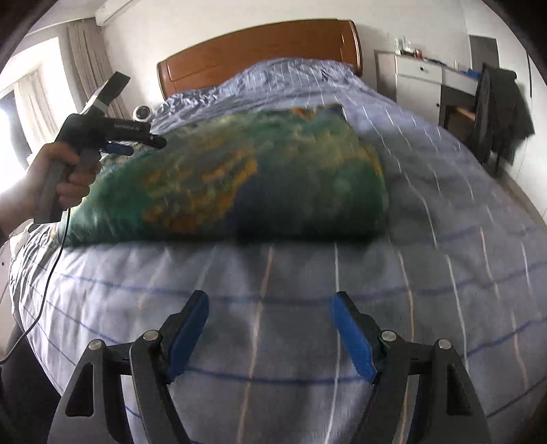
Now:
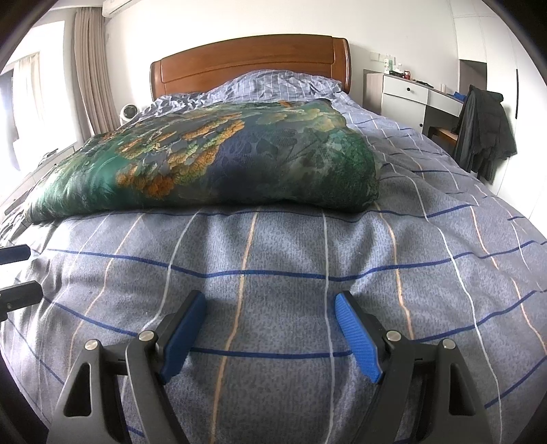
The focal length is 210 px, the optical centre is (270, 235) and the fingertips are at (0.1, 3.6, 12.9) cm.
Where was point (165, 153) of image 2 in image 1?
[186, 194]
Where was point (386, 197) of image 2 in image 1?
[396, 224]
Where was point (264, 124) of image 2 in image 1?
[278, 164]
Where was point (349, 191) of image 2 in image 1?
[360, 220]
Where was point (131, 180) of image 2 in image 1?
[157, 217]
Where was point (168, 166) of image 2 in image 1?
[190, 206]
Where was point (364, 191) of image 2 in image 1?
[374, 222]
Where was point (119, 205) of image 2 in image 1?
[146, 236]
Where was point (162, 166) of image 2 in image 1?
[184, 206]
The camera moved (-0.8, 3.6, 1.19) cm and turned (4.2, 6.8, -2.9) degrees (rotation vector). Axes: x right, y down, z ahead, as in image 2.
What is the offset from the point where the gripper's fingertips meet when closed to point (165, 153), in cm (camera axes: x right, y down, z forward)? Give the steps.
In image 1: (186, 194)
Lens distortion: too large to triangulate
Estimated depth ~ 14.4 cm
Right of the camera ~ -8.4 cm
Down from the camera ~ -6.5 cm
From the fingertips = (right, down, depth) - fingertips = (-8.4, -6.5, 14.4) - (0.1, 3.6, 12.9) = (-8.5, -10.1, 1.5) cm
Would closing now pinch that exact spot? no
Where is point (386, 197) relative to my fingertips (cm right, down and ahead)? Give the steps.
In image 1: (396, 224)
Lens distortion: too large to triangulate
Estimated depth ~ 16.1 cm
Right of the camera ~ 10.1 cm
Down from the camera ~ -3.3 cm
From the fingertips = (right, down, depth) - fingertips = (10.1, -3.3, 16.1) - (0.1, 3.6, 12.9) = (10.0, -6.9, 3.2) cm
Would closing now pinch that exact spot? no
